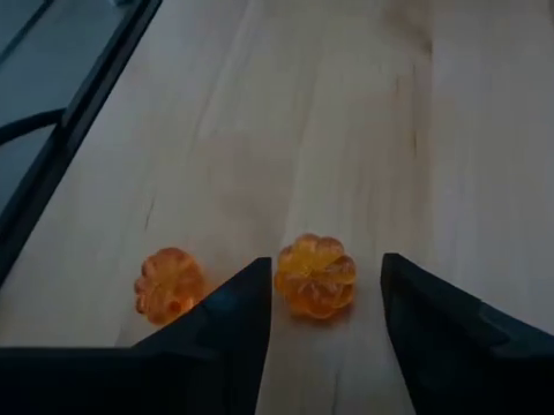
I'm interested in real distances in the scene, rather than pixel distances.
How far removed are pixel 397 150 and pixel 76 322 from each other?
117 mm

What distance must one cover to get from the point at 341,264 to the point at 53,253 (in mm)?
103

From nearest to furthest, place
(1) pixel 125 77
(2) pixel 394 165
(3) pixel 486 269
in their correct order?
(3) pixel 486 269 < (2) pixel 394 165 < (1) pixel 125 77

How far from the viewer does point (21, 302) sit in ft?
0.423

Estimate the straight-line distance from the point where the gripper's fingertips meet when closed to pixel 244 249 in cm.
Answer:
2.7

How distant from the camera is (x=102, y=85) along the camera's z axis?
0.177 metres

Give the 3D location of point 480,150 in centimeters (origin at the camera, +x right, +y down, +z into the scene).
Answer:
(6.4, -1.8, 11.5)

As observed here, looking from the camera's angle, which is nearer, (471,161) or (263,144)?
(471,161)

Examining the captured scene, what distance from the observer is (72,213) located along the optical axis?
14.3 centimetres

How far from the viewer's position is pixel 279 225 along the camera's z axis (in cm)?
11.9

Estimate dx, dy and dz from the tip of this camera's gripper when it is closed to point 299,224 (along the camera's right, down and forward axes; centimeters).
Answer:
(-0.8, -1.4, 0.9)

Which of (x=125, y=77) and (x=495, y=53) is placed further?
(x=125, y=77)

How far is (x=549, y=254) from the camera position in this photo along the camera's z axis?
9.5 centimetres

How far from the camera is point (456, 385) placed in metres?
0.067

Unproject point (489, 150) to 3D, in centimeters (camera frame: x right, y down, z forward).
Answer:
(6.6, -1.8, 11.4)

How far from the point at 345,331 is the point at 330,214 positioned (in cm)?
3.5

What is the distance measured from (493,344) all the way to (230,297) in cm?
5.0

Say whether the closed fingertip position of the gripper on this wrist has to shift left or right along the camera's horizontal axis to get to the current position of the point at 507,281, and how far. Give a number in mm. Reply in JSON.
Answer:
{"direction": "right", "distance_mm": 45}

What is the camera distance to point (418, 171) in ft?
0.382

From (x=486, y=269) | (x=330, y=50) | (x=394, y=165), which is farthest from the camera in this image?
(x=330, y=50)

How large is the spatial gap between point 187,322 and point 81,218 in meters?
0.093

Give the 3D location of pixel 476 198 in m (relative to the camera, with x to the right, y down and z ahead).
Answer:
(0.058, -0.003, 0.107)

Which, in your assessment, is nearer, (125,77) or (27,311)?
(27,311)

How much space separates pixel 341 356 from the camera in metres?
0.096

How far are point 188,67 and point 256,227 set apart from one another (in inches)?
3.57

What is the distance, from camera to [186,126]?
0.497 feet

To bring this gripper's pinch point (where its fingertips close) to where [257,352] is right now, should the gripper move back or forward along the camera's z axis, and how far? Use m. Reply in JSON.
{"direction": "back", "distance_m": 0.018}
